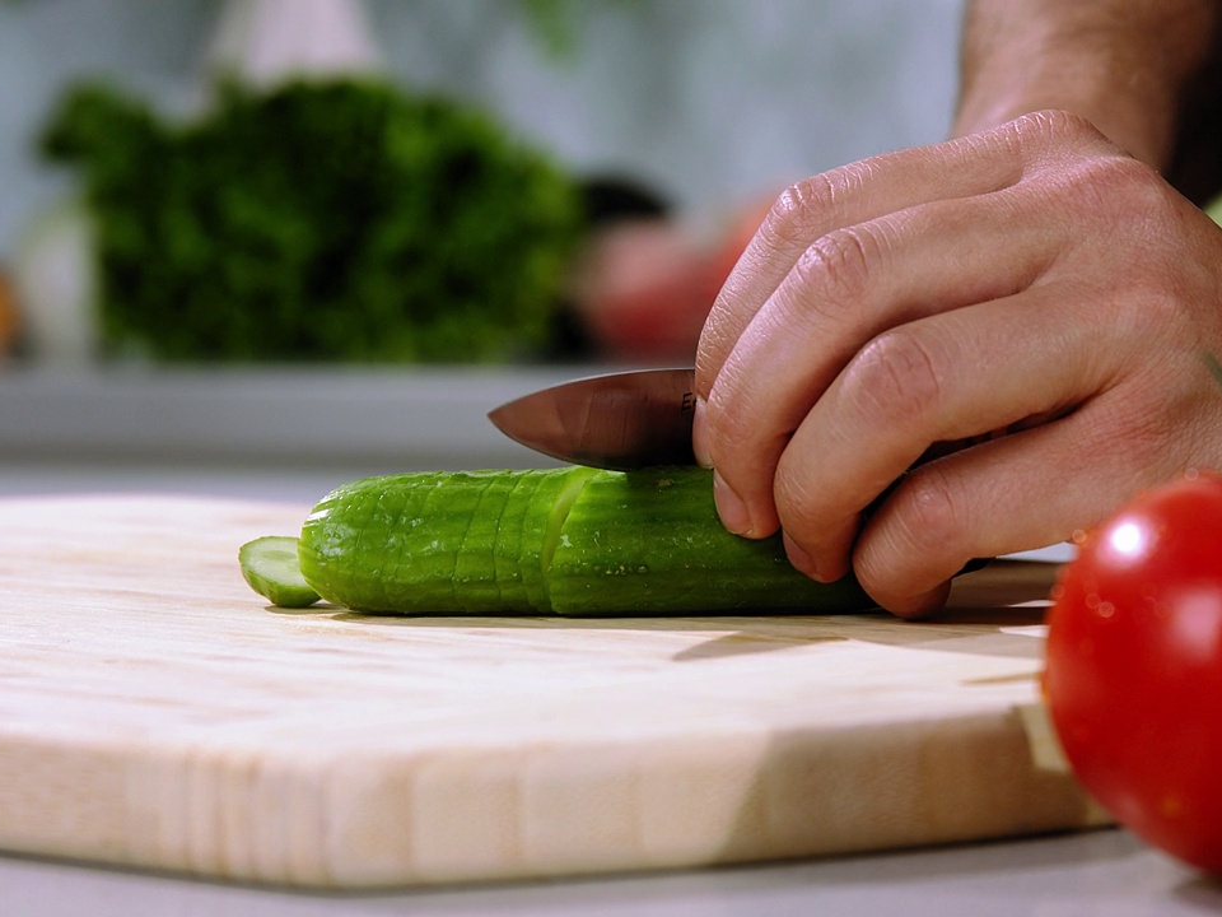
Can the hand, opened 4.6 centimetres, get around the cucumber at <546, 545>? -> Yes.
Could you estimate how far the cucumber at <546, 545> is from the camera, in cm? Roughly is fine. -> 58 centimetres, roughly.
